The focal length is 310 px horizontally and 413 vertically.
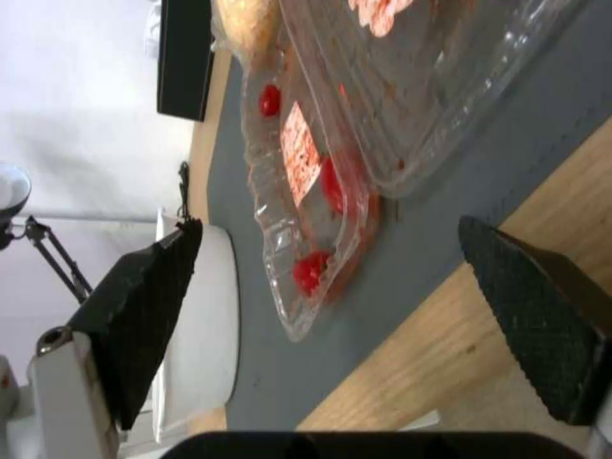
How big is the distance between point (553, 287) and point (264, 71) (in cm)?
27.4

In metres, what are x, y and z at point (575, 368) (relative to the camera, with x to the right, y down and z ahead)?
(0.062, 0.025, 0.070)

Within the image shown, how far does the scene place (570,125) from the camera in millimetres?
98

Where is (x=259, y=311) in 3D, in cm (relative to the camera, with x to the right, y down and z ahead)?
(-5.2, 7.0, 33.7)

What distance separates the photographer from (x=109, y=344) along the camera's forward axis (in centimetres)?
7.2

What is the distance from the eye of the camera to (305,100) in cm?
22.5

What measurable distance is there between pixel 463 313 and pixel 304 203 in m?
0.12

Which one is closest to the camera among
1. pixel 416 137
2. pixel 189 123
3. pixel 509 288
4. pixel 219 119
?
pixel 509 288

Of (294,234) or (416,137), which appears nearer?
(416,137)

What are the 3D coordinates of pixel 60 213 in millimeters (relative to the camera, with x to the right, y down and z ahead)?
(-702, -26, 879)

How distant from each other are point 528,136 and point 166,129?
0.85 m

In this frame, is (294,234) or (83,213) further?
(83,213)

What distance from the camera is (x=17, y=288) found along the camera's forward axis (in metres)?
0.95

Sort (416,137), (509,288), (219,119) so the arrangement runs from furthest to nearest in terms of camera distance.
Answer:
1. (219,119)
2. (416,137)
3. (509,288)

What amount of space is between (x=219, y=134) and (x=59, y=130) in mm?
492

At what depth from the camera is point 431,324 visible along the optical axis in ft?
0.47

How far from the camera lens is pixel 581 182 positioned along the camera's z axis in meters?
0.10

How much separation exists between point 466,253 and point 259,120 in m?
0.21

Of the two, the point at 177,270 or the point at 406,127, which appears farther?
the point at 406,127

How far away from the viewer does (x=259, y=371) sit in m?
0.33

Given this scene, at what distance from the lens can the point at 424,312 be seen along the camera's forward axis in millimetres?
147

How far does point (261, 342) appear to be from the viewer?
33.3cm

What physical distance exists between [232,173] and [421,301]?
34.8 cm
